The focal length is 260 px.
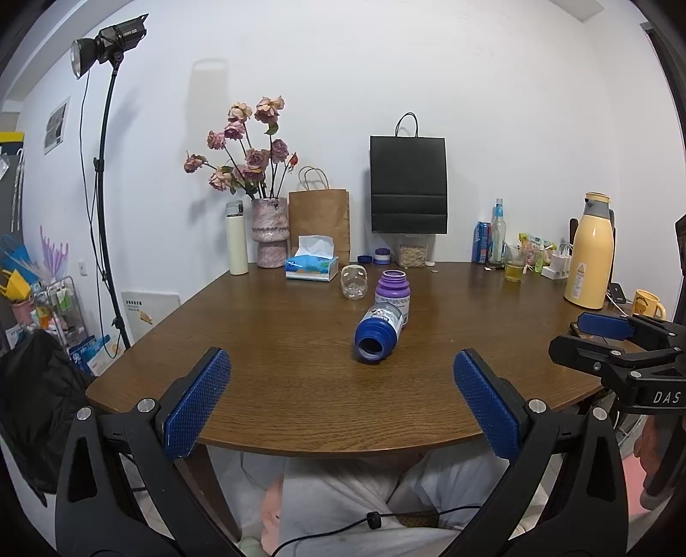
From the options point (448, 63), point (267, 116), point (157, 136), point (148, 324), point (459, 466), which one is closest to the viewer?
point (459, 466)

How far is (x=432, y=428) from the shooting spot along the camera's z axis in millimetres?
238

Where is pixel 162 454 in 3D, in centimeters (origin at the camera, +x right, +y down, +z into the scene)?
(-4.6, 4.7, 4.4)

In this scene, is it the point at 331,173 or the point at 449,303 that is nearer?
the point at 449,303

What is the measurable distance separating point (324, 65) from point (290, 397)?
1.056 m

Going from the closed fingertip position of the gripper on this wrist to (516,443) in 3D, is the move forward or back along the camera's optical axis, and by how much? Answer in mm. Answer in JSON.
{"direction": "back", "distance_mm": 78}

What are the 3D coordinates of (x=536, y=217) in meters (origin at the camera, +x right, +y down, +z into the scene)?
(0.868, -0.245, 0.918)

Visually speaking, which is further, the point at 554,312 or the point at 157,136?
the point at 157,136

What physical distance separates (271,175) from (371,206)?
1.163ft

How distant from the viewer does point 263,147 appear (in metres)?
0.872

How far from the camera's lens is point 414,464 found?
447 mm

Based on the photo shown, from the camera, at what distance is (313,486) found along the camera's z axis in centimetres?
30.4

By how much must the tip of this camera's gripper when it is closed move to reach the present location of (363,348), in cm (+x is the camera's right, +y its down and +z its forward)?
(3.2, 7.3, 23.0)

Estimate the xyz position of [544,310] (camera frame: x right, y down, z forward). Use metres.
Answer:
(0.496, 0.093, 0.497)

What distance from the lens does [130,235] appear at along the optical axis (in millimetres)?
954

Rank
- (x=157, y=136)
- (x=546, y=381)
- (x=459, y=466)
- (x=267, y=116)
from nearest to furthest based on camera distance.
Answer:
1. (x=546, y=381)
2. (x=459, y=466)
3. (x=267, y=116)
4. (x=157, y=136)

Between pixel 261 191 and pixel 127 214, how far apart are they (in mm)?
758

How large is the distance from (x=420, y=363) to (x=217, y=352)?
1.077ft

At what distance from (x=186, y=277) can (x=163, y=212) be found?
0.304 meters

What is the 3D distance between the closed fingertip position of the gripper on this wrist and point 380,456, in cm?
18.1

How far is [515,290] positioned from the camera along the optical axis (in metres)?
0.644

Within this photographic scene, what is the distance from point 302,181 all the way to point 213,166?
1.202 ft

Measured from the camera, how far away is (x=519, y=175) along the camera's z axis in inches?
34.34

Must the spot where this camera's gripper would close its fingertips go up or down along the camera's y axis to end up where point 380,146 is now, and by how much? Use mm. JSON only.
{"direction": "up", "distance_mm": 436}

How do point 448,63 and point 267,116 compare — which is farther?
point 448,63

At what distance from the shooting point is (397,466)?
45.4 centimetres

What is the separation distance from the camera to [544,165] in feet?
2.781
